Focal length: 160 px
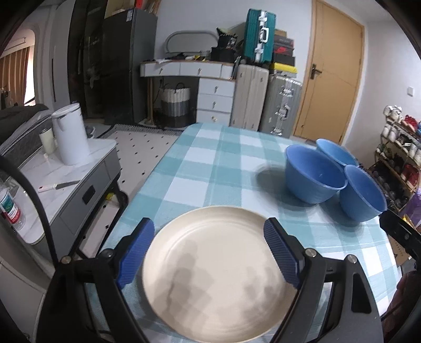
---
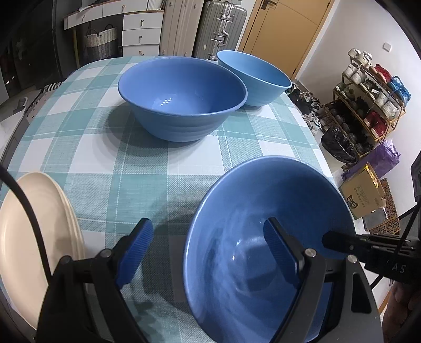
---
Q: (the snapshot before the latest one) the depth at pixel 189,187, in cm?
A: The distance between the lens and pixel 189,187 is 33.3 cm.
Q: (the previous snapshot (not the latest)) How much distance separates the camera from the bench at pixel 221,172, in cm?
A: The camera depth at the bench at pixel 221,172 is 38.8 cm.
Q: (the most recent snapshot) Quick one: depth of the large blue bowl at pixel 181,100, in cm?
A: Judging by eye, the large blue bowl at pixel 181,100 is 25.7 cm from the camera.
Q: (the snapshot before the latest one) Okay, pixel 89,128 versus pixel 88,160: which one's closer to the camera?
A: Looking at pixel 89,128 and pixel 88,160, the camera sits closer to pixel 88,160.
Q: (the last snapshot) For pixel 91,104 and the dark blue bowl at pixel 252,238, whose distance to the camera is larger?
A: Comparing pixel 91,104 with the dark blue bowl at pixel 252,238, the object at greater depth is pixel 91,104.
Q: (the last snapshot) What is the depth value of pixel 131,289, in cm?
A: The distance from the camera to pixel 131,289 is 12.4 cm.
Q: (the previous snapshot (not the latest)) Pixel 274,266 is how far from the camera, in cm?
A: Pixel 274,266 is at a depth of 19.5 cm.
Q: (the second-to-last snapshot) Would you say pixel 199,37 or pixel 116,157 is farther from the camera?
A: Of pixel 199,37 and pixel 116,157, the more remote from the camera is pixel 199,37.
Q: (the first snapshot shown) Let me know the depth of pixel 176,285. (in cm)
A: The depth of pixel 176,285 is 17.2 cm.
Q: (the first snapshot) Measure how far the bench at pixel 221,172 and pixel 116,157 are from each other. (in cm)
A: The bench at pixel 221,172 and pixel 116,157 sit about 53.5 cm from each other.
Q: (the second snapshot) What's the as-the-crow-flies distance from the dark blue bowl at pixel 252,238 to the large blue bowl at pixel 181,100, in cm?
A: The distance of the dark blue bowl at pixel 252,238 from the large blue bowl at pixel 181,100 is about 23.9 cm.
